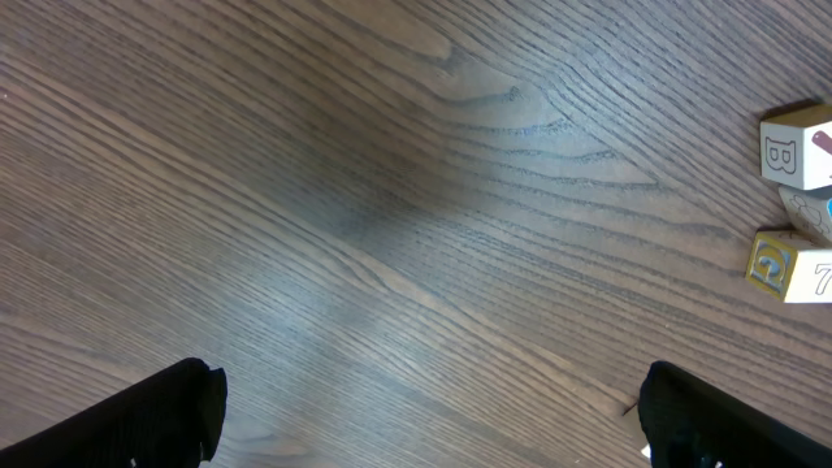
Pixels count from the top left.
Aligning with the cube near (x=796, y=134). Lateral correction? Vertical correction?
Answer:
In the plane at right angles to the fingers, the tool must move to align with the cube near (x=796, y=134) by 6.9 in right and 1.1 in up.
What's the depth of the cube near (x=796, y=134) in this frame?
Answer:
The camera depth at the cube near (x=796, y=134) is 7.6 in.
